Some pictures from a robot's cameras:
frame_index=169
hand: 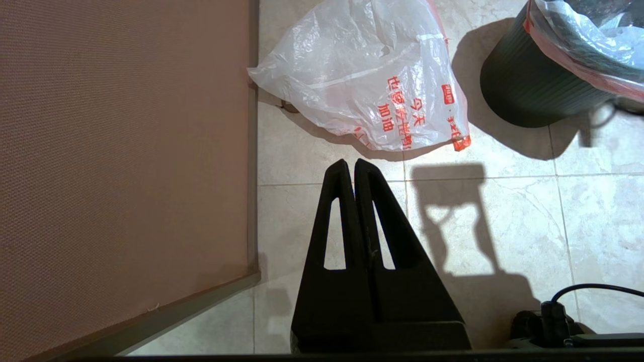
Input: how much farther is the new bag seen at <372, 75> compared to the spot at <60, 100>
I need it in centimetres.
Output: 36.5
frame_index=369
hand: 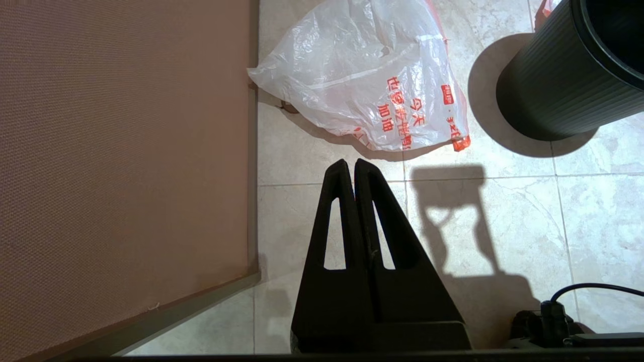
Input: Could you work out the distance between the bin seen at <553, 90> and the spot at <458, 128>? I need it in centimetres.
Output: 15.9
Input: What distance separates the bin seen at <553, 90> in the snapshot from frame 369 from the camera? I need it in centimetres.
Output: 51.9
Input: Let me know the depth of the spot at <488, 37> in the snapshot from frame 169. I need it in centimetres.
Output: 72.6
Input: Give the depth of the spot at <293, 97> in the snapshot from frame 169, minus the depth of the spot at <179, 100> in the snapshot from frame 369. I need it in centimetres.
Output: 22.8
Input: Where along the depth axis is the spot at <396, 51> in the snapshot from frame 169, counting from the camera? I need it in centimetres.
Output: 60.3
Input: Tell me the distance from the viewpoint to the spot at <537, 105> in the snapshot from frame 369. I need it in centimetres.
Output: 57.8
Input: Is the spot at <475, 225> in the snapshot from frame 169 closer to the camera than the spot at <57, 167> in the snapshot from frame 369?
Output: No.
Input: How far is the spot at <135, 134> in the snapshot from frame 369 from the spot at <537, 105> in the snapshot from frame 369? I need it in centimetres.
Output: 62.8
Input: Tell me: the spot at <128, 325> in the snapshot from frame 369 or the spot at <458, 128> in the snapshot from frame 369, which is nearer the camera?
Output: spot at <128, 325> in the snapshot from frame 369
